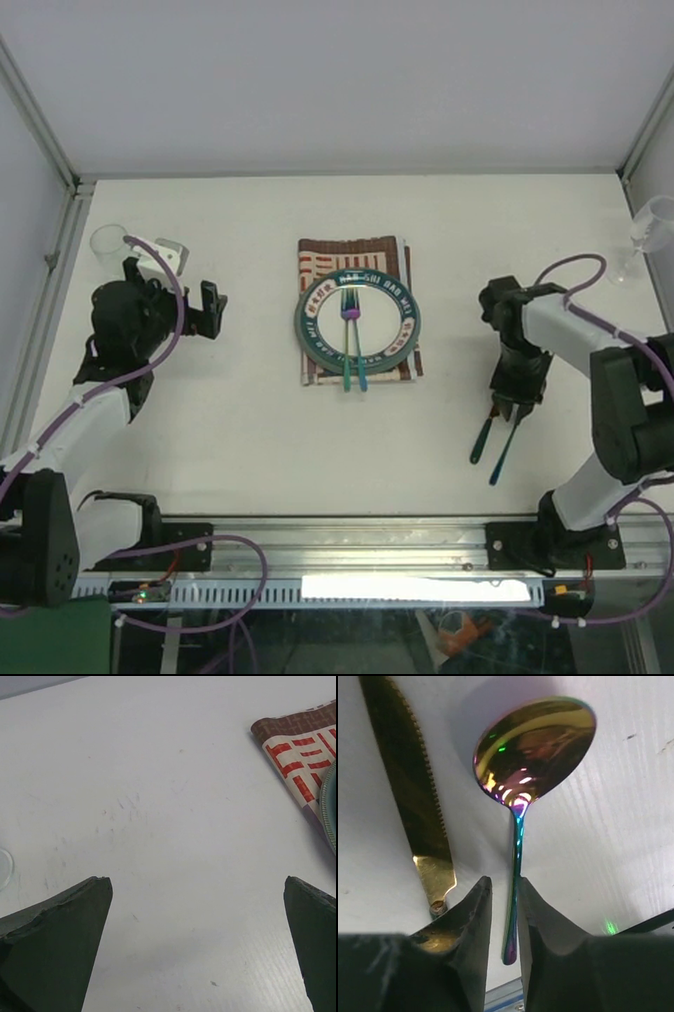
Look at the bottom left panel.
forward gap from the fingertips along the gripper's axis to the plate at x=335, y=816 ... 0.121 m
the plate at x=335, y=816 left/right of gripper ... right
